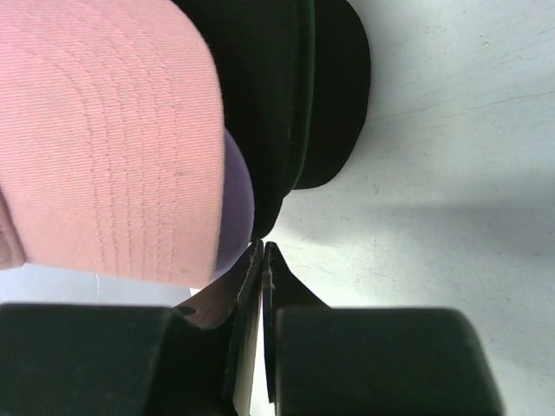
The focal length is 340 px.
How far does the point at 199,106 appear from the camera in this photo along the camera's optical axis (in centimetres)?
11.9

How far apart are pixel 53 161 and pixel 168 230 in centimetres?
4.6

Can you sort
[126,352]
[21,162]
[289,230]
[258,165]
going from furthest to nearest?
1. [289,230]
2. [258,165]
3. [21,162]
4. [126,352]

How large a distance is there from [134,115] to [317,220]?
177 millimetres

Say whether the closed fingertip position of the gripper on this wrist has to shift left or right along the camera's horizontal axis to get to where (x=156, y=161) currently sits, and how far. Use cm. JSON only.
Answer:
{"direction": "left", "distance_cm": 3.7}

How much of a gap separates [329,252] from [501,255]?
4.95 inches

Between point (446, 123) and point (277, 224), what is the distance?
0.183 m

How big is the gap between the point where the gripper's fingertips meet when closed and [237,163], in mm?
41

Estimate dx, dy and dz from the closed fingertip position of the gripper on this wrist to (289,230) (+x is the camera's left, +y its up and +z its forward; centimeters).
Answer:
(-1.7, 0.1, 15.5)

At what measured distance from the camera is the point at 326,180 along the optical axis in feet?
0.791

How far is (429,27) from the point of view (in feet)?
0.522

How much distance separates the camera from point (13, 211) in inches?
4.80

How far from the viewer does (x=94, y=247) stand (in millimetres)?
136

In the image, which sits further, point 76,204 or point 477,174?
point 477,174

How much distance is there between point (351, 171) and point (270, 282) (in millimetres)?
144

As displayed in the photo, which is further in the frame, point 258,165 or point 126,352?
point 258,165

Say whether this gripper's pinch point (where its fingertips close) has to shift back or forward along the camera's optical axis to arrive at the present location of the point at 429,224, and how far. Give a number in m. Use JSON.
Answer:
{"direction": "forward", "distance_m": 0.036}

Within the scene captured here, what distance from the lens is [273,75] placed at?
0.129 metres

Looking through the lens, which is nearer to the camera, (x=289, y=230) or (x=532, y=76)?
(x=532, y=76)

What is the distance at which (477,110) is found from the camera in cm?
15.1

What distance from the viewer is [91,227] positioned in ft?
0.424

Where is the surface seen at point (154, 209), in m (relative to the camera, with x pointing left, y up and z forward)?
(0.047, 0.001, 0.129)

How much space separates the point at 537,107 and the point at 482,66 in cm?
2.8

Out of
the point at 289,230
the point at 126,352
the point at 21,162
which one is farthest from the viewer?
the point at 289,230

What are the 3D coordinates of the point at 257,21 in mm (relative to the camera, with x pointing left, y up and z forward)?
(8, 72, 126)

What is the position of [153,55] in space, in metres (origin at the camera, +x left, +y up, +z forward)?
(0.042, 0.054, 0.115)

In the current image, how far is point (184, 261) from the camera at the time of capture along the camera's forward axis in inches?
5.67
